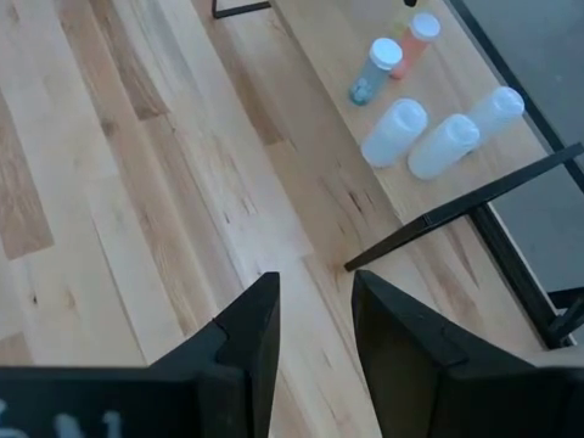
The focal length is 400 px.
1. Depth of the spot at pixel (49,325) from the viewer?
~38.7 centimetres
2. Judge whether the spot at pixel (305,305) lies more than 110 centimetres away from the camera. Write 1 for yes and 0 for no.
0
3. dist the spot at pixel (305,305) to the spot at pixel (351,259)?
~7.8 centimetres
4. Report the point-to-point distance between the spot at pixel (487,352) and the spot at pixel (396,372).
~1.9 centimetres
